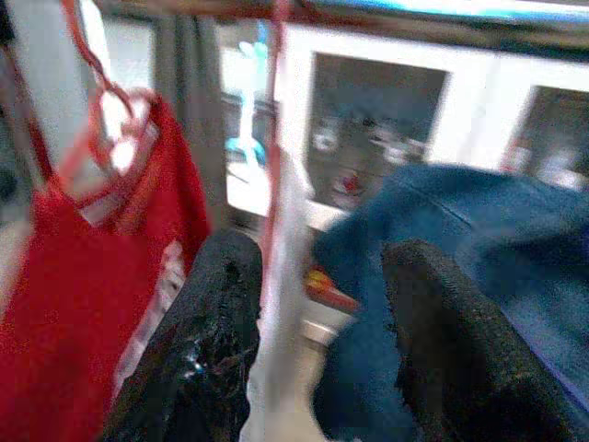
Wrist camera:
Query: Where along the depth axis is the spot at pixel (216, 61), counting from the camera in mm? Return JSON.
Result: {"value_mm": 1023}
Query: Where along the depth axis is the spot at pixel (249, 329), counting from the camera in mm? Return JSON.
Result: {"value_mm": 75}
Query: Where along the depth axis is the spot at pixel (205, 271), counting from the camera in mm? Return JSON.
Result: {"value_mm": 76}
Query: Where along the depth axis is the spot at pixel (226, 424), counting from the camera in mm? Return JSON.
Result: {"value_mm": 64}
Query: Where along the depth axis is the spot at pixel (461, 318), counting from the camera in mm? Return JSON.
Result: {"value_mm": 66}
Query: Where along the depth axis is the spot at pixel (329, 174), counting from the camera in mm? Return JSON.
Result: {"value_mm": 878}
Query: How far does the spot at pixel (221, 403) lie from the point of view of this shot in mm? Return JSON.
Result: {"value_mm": 62}
